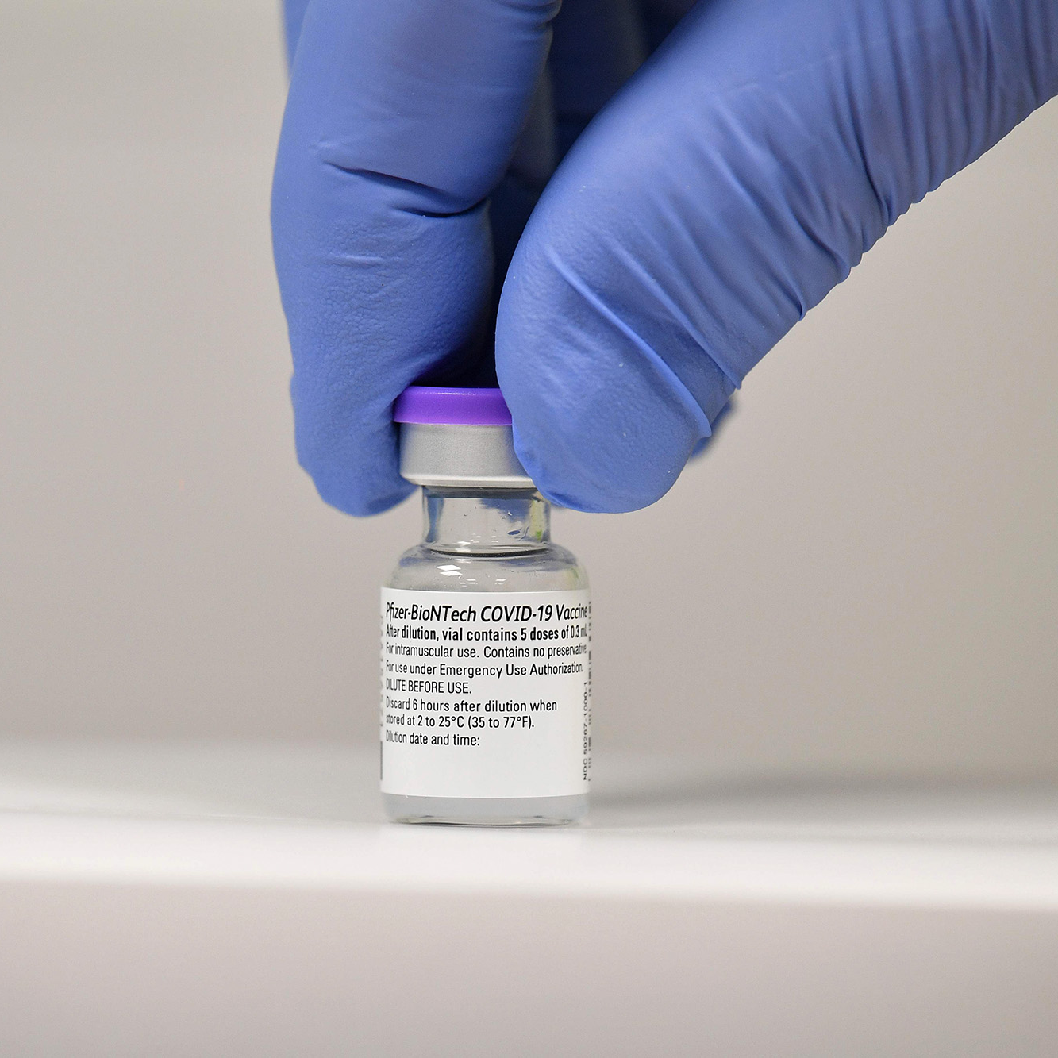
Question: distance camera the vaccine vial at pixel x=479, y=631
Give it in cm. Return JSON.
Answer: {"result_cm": 17.3}

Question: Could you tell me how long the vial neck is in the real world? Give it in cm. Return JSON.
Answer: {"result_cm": 1.0}

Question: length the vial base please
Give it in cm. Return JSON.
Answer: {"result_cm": 1.6}

